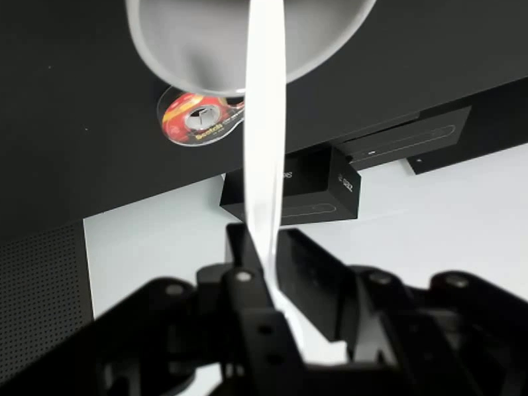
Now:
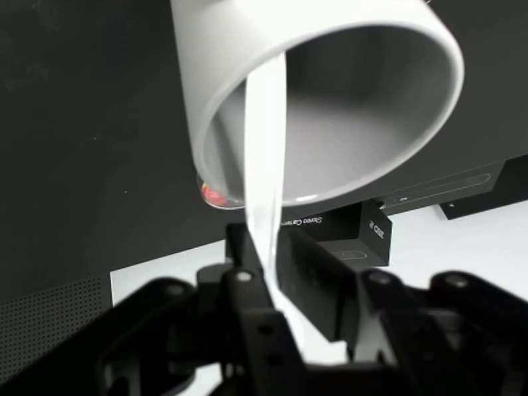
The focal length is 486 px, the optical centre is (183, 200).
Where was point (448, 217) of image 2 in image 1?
[416, 171]
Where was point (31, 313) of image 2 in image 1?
[6, 275]
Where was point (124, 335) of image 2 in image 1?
on the gripper
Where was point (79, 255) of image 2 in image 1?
[44, 199]
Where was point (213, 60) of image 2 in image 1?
out of view
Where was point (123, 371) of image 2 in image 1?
on the gripper
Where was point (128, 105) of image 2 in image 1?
[82, 30]
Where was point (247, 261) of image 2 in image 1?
on the gripper
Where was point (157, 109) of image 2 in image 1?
[111, 34]
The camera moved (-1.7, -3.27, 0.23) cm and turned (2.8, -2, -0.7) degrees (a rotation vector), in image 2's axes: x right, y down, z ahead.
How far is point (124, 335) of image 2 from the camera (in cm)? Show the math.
In image 1: it moves with the camera, so can't triangulate
Depth by eye ≈ 10.2 cm
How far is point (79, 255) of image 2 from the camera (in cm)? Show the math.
In image 1: (44, 199)
Lens distortion: small
Without the rotation = (44, 199) rotated by (-2.8, 2, 0.7) degrees = (62, 221)
Parallax in y = 221 − 255 = -34 px
Pixels from centre = 221 − 200 = 21 px
Depth = (focal length × move down − pixels from centre × move ahead) / parallax = (486 × (-3.27) − 21 × 0.23) / (-34) = (-1589.22 − 4.83) / (-34) = -1594.05 / (-34) = 46.9 cm
